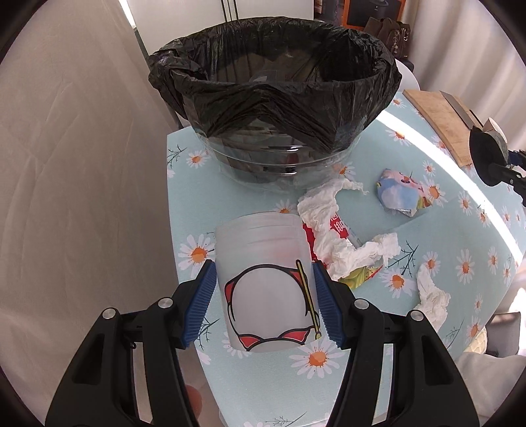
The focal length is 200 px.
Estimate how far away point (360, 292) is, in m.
0.226
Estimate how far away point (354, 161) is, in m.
0.302
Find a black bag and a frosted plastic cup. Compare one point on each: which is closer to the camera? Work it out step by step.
Black bag: at (322, 91), depth ~ 11.5 cm
Frosted plastic cup: at (265, 276), depth ~ 8.9 cm
Compare the depths: 8.9 < 11.5
Answer: frosted plastic cup
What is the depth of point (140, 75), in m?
0.628
